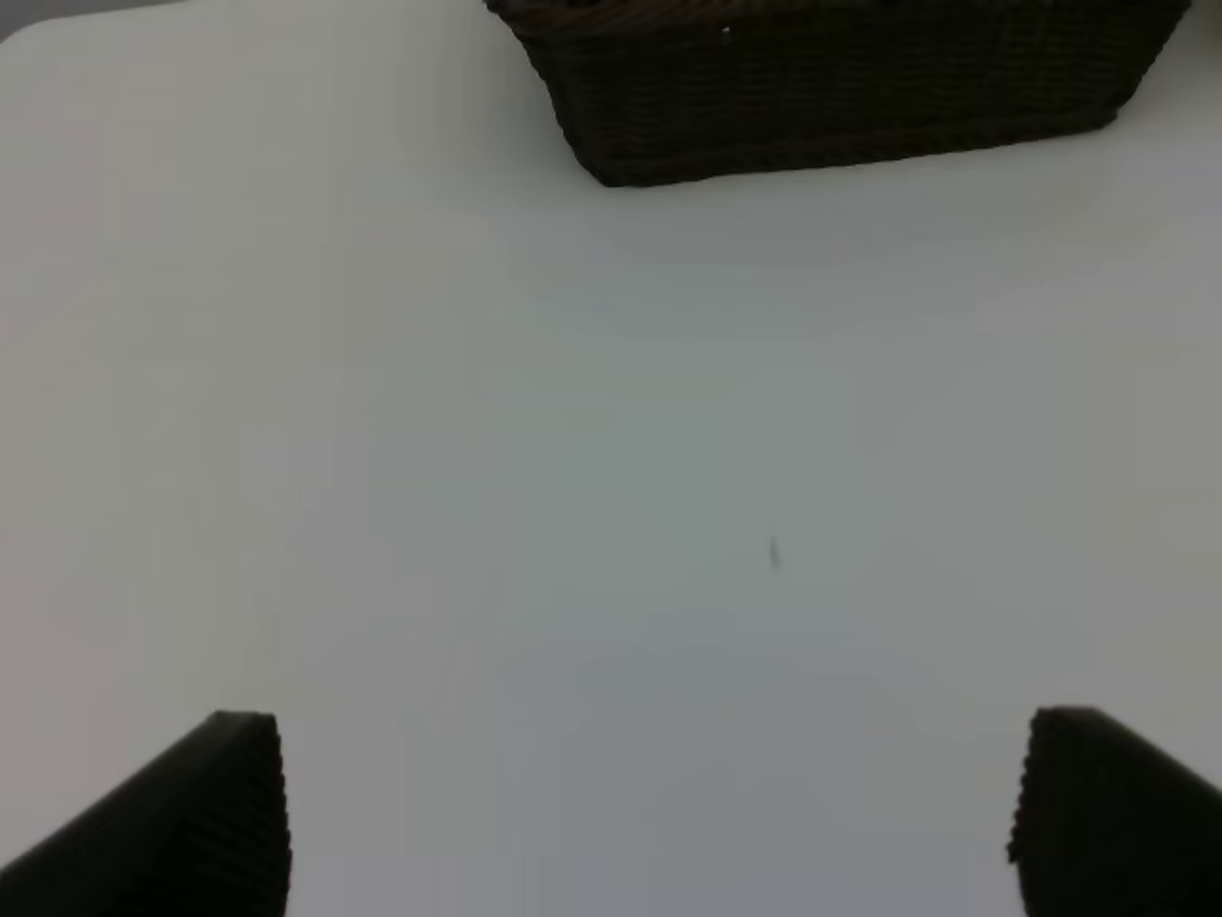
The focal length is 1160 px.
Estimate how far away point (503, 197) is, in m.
0.506
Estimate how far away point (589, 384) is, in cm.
44.4
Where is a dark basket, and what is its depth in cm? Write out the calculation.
Location: (841, 86)
Opposite edges: (548, 93), (1133, 93)
Apparent size = 1133 - 548 = 585 px
True size ≈ 24.0 cm
Depth = focal length · true size / apparent size = 1160 · 24.0 / 585 = 47.6 cm
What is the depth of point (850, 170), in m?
0.501
